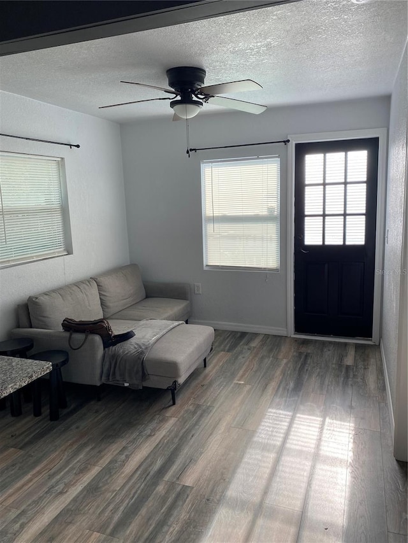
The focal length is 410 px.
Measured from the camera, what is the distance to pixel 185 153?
188 inches

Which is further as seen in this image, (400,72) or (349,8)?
(400,72)

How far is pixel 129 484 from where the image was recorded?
7.59 feet

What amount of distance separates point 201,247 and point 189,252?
0.53 feet

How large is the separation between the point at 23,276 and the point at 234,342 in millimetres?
2268

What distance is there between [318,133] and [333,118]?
0.65 feet

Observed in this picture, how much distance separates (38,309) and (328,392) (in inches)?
99.1

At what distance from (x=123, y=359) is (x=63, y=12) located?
236 cm

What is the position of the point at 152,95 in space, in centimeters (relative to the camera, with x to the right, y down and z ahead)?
(-46, -156, 362)

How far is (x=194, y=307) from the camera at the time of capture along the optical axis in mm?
5094

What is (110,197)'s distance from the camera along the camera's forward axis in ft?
15.9

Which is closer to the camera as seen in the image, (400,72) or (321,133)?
(400,72)

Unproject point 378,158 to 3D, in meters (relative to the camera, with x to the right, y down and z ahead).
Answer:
(1.72, -1.11, 4.05)

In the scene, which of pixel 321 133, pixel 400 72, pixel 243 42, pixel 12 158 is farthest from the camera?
pixel 321 133

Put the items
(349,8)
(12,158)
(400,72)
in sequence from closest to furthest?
(349,8)
(400,72)
(12,158)

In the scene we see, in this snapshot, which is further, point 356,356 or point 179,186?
point 179,186

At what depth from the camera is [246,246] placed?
4.75 metres

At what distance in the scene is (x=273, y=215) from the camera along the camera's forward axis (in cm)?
457

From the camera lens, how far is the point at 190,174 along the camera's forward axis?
4805mm

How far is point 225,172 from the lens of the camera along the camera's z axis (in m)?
4.70

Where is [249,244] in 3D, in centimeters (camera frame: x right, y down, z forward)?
(53, -32, 474)

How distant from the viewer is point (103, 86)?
10.8ft

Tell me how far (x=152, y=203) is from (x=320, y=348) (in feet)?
8.48
